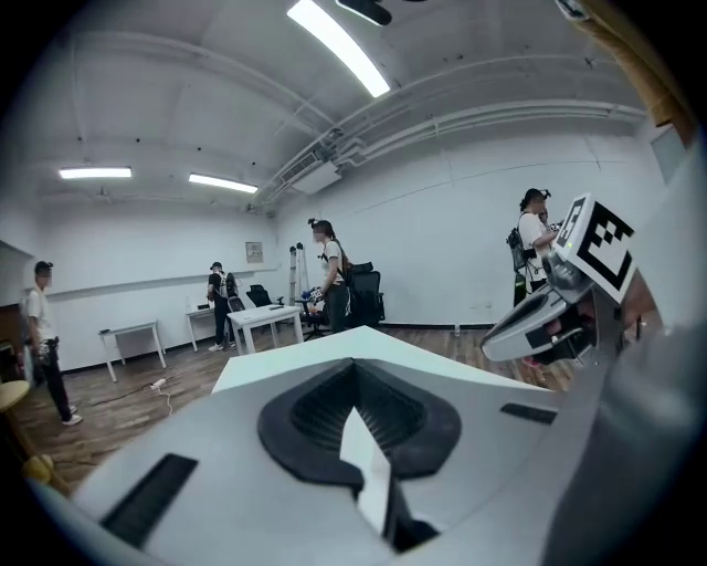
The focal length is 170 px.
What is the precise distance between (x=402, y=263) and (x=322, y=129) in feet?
8.77

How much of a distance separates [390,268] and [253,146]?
3253mm

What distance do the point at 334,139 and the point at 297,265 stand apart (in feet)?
8.85

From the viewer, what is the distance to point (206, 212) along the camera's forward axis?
2951 mm

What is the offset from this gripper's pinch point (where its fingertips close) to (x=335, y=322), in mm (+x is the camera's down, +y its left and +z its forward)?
(373, 176, 1518)

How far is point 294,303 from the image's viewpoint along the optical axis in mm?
3952

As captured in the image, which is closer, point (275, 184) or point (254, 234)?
point (275, 184)

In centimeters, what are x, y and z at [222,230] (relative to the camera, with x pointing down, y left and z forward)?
(-117.5, 309.1, 330.8)

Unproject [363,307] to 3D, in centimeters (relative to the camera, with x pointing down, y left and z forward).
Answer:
(41.4, -17.3, 240.6)

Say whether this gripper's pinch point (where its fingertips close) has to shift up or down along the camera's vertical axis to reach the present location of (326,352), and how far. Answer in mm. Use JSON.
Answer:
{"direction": "down", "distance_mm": 201}

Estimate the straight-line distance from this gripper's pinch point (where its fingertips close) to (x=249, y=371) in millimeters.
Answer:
499

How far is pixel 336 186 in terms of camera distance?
326.7 centimetres

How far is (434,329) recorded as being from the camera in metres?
2.42

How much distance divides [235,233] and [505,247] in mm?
5353

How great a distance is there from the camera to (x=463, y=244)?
2.11m

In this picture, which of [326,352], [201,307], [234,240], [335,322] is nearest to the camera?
[326,352]

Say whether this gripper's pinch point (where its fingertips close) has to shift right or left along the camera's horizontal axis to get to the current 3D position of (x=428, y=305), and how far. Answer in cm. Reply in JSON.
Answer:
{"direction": "right", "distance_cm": 118.7}

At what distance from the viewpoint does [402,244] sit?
103.38 inches

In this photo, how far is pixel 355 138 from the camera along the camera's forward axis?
7.054 ft

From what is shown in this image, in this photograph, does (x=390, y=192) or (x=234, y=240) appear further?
(x=234, y=240)

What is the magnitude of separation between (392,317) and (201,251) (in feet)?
13.89

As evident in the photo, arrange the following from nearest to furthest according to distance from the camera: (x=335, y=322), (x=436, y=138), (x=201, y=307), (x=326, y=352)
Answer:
(x=326, y=352), (x=335, y=322), (x=436, y=138), (x=201, y=307)

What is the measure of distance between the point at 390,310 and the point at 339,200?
239.1cm

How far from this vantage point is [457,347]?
1761 millimetres

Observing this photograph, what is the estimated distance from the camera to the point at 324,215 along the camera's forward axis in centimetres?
350.6

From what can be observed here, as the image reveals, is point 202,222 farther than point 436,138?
Yes

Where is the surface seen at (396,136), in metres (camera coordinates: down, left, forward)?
(-2.014, -0.617, 1.875)
